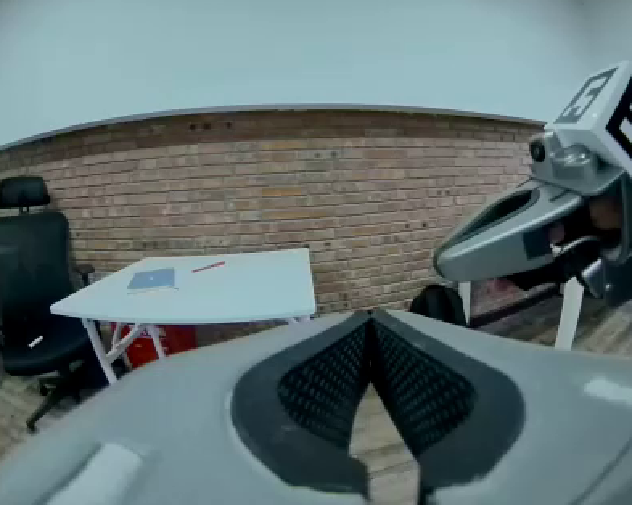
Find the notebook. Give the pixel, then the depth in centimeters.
column 155, row 279, 84.1 cm

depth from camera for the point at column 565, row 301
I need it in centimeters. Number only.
62.1

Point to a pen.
column 209, row 266

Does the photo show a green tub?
No.

